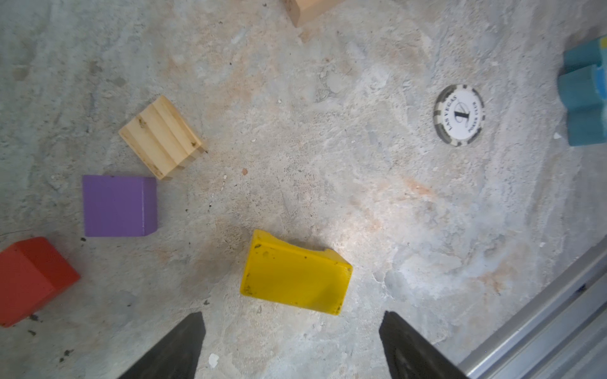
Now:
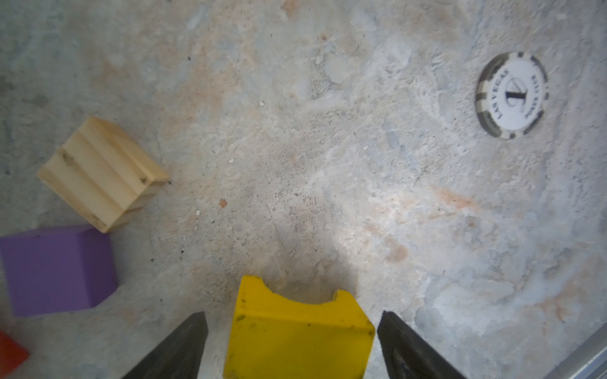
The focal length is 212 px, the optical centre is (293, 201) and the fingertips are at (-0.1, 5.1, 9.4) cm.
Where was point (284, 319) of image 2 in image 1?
[288, 252]
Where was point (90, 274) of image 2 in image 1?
[146, 211]
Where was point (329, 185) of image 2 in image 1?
[325, 166]
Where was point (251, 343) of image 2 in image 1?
[263, 267]
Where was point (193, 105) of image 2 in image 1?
[230, 97]
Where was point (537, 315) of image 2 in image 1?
[480, 286]
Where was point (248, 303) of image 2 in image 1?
[262, 238]
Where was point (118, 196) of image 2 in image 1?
[174, 154]
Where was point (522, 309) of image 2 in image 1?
[468, 280]
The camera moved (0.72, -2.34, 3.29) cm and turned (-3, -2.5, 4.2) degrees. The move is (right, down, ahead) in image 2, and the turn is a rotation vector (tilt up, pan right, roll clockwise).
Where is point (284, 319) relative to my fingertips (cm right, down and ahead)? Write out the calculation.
Match in image 1: (288, 252)
Lens distortion: small
Without the rotation = (288, 252) rotated by (3, 2.5, -4.2) degrees = (301, 240)
Parallax in y = 240 - 319 = -79 px
Pixels from centre = 240 - 201 = 39 px
Depth = (focal length * move down - pixels from centre * move ahead) / parallax = (212 * (-2.34) - 39 * 3.29) / (-79) = (-496.08 - 128.31) / (-79) = -624.39 / (-79) = 7.9 cm
Right of the camera: about -0.3 cm
Down from the camera: about 4.1 cm
From the fingertips = (right, down, depth) - fingertips = (-0.3, 4.1, 7.9) - (-0.1, 5.1, 9.4) = (-0.2, -1.0, -1.5) cm
Would closing now pinch that exact spot? maybe
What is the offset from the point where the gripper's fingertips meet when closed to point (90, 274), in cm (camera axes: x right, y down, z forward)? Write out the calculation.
Match in image 1: (146, 211)
Lens distortion: small
Without the rotation = (146, 211) rotated by (3, 2.5, -4.2) degrees = (160, 210)
Parallax in x = 160 - 90 = 70 px
Pixels from centre = 160 - 293 = -133 px
Depth = (focal length * move right - pixels from centre * move ahead) / parallax = (212 * 0.72 - (-133) * 3.29) / 70 = (152.64 - (-437.57)) / 70 = 590.21 / 70 = 8.4 cm
Right of the camera: about -8.1 cm
Down from the camera: about 2.7 cm
From the fingertips = (right, down, depth) - fingertips = (-8.1, 2.7, 8.4) - (-0.1, 5.1, 9.4) = (-8.0, -2.4, -1.0) cm
Would closing now pinch that exact spot? no
